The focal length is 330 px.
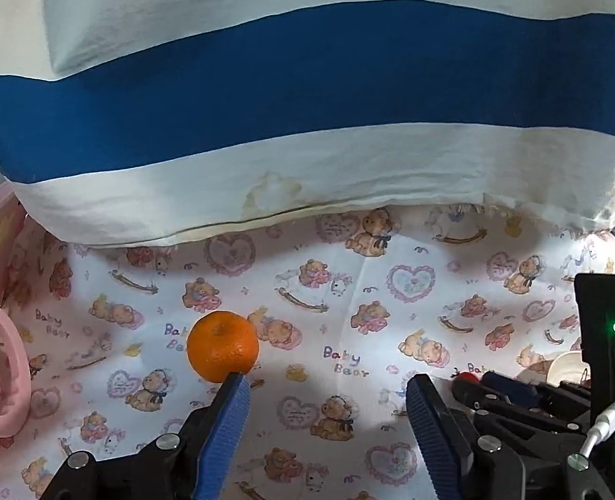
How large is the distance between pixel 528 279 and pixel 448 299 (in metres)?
0.073

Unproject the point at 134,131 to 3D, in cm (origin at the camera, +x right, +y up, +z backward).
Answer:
(-8.6, 6.2, -13.8)

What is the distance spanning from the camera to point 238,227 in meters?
0.156

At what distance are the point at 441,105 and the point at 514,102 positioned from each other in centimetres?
4.0

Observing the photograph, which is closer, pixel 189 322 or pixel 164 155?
pixel 164 155

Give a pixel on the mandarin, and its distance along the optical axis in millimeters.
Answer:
(222, 346), 196 millimeters

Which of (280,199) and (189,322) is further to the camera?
(189,322)

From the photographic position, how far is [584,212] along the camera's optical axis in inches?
4.15

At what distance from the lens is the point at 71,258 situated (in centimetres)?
21.6

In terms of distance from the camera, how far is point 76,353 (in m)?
0.217

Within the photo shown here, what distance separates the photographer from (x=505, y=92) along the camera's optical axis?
12.6cm

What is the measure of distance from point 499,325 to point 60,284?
1.255 feet

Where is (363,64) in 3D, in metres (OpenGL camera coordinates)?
(0.024, 0.085, -0.129)

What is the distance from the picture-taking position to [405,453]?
0.176 metres

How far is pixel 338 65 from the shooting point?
13.0 cm

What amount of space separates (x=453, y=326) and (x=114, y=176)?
265 millimetres

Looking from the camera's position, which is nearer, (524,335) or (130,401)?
(130,401)

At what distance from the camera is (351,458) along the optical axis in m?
0.170
